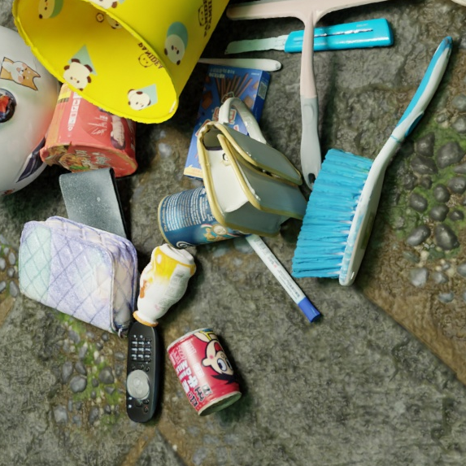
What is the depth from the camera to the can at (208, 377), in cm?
94.3
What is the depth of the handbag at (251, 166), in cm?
89.1
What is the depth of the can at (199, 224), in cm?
96.3
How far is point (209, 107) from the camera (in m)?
0.986
